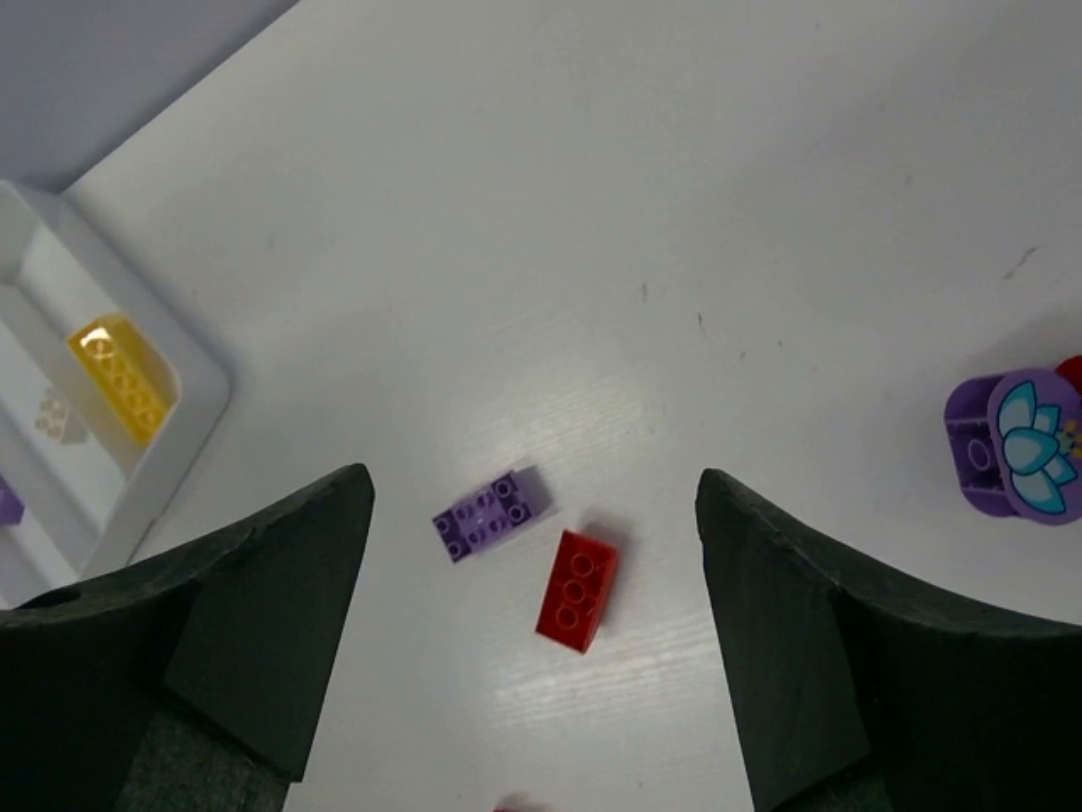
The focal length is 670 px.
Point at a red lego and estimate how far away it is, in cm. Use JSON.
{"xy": [584, 567], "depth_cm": 37.4}
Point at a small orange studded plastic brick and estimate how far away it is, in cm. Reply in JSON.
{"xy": [110, 347], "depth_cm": 48.8}
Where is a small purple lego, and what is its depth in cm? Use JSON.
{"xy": [12, 508], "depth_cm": 56.4}
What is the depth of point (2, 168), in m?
0.508
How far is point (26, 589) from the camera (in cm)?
56.1
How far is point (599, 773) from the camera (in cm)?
39.0
